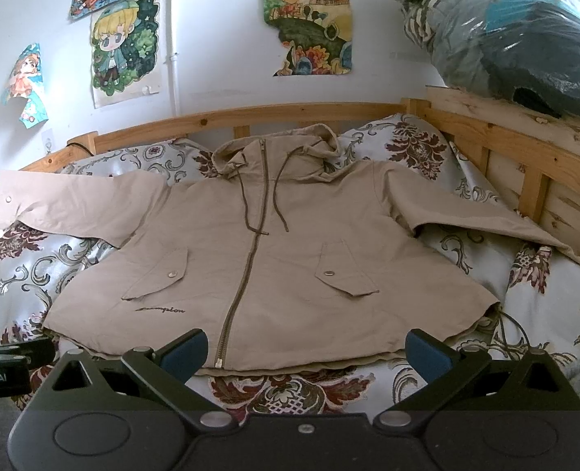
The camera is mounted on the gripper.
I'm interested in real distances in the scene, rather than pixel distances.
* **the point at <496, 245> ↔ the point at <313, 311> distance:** 24 centimeters
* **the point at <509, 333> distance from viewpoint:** 21 centimeters
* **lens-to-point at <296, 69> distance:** 80 centimeters
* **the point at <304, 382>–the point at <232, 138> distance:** 74 centimeters
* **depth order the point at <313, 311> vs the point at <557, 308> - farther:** The point at <313, 311>
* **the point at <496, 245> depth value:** 31 centimeters
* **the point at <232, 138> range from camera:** 84 centimeters
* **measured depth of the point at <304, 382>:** 26 centimeters
